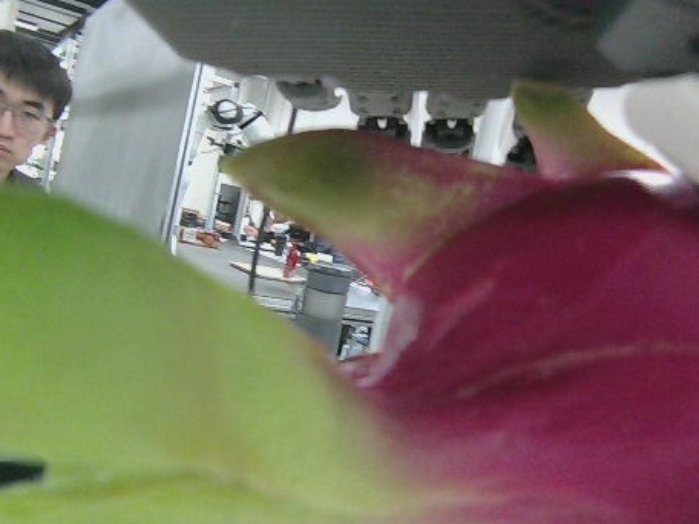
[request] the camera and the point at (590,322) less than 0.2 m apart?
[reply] yes
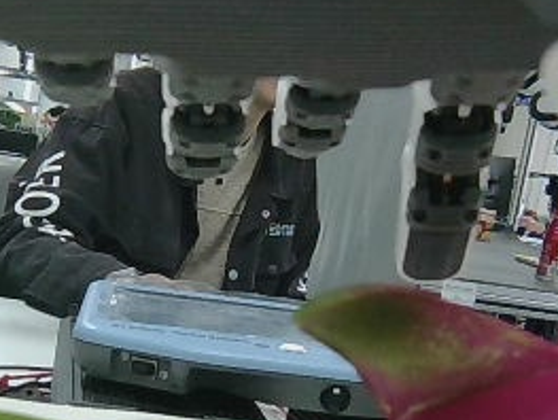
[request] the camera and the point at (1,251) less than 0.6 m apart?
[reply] no
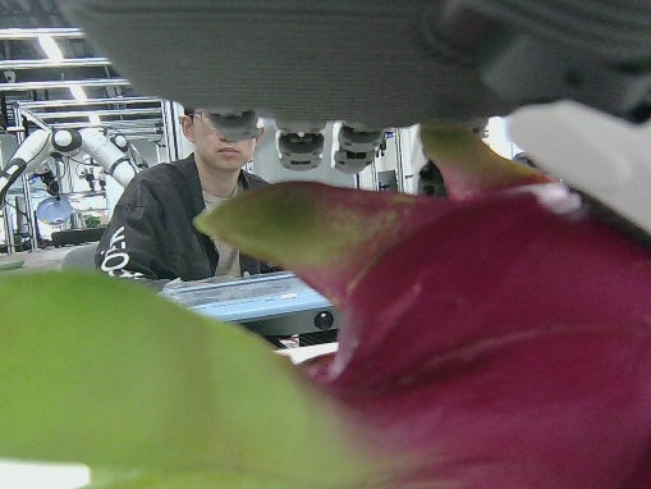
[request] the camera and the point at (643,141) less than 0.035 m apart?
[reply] no
